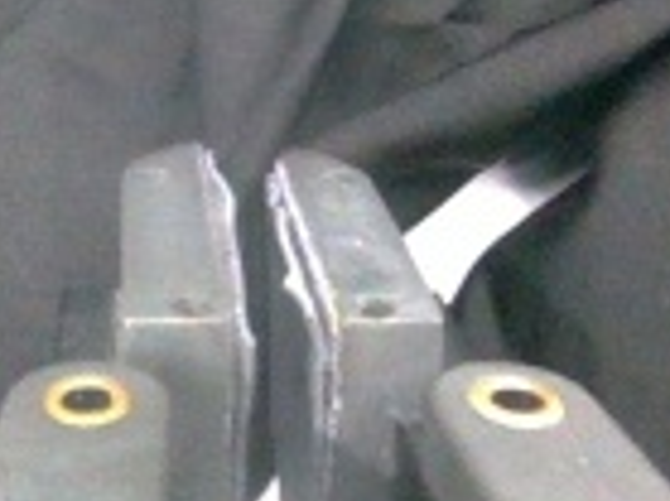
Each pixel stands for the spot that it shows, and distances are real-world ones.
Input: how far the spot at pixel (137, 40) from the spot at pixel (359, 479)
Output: About 11.2 centimetres apart.
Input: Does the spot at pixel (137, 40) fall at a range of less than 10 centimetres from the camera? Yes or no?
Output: no
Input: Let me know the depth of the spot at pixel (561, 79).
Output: Depth: 16.8 centimetres.
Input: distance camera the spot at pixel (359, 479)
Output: Looks like 8.3 centimetres.
